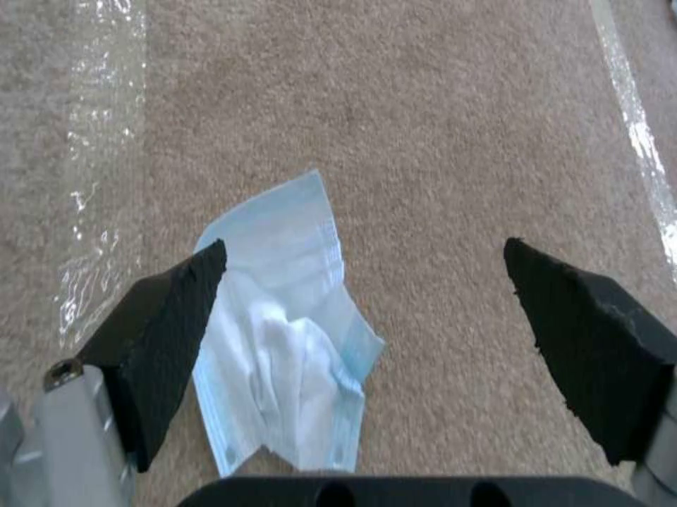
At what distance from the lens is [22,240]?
18.4cm

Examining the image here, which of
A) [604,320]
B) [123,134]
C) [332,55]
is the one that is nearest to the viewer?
[604,320]

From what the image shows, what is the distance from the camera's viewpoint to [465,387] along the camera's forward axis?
0.243m

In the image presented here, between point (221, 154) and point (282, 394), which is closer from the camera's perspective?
point (282, 394)

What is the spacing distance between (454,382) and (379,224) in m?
0.099

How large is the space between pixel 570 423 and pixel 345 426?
19.7 centimetres

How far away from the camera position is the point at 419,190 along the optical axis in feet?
0.899

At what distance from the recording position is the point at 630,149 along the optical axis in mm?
373

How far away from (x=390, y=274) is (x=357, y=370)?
79mm

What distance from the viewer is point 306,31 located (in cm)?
27.6

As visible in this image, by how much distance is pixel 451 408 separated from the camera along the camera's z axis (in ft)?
0.773

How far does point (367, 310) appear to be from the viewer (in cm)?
23.2

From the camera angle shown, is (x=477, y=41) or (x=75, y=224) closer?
(x=75, y=224)

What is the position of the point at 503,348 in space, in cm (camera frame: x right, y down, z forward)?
(12.4, 5.5, 26.1)

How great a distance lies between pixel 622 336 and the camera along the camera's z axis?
0.077 metres

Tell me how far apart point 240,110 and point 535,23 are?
33.1 cm

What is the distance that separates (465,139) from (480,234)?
0.218 feet

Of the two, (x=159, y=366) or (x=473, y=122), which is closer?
(x=159, y=366)

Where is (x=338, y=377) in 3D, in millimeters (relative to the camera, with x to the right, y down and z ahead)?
(0, 49, 179)

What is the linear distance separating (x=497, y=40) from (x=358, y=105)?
176 mm

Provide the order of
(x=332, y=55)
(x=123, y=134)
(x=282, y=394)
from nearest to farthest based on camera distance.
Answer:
(x=282, y=394)
(x=123, y=134)
(x=332, y=55)

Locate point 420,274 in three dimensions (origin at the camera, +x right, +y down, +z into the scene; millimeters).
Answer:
(60, 12, 253)

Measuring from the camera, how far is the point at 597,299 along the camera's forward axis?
0.278ft
